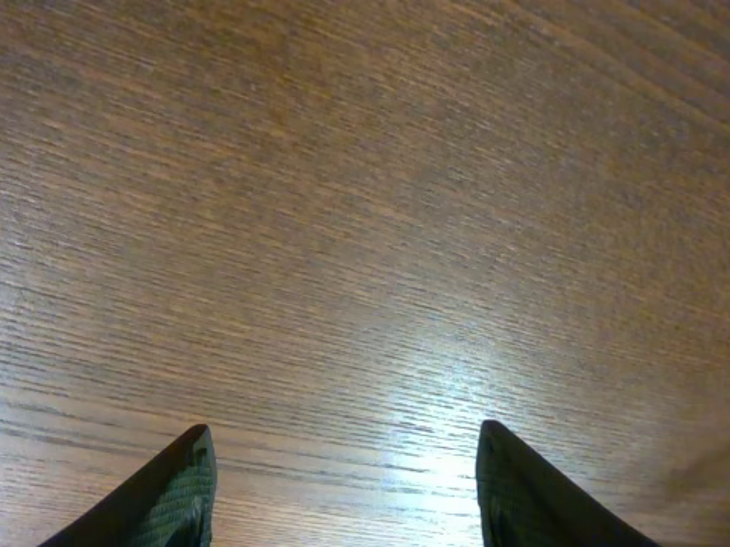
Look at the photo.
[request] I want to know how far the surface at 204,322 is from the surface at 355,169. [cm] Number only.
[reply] 6.5
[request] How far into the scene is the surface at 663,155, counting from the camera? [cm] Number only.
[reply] 15.1
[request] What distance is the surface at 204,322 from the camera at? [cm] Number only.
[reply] 14.9
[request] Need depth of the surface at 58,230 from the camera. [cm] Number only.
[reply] 13.1
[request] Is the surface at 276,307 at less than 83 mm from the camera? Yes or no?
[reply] No.
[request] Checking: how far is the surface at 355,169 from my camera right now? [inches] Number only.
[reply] 5.4
